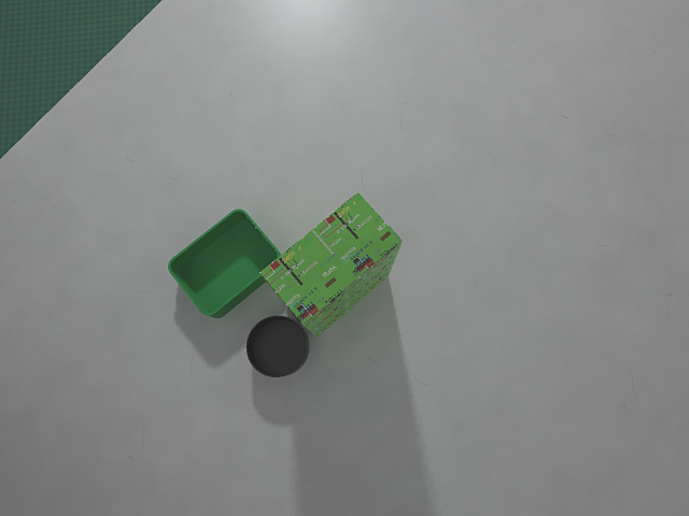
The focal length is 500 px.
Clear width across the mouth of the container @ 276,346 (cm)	5.9cm
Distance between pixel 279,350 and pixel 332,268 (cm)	18.2cm
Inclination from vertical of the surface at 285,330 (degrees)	90 degrees
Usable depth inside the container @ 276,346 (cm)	2.9cm
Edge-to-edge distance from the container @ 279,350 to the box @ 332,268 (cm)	0.5cm
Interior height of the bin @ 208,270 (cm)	3.2cm
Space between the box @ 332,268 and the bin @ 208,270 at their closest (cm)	3.0cm
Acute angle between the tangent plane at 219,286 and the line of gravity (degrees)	90 degrees
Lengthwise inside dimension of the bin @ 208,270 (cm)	9.7cm
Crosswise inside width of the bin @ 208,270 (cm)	7.1cm
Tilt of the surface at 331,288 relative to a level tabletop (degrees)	0 degrees
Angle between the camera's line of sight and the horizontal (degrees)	78 degrees
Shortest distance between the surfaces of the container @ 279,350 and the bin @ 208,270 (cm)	3.6cm
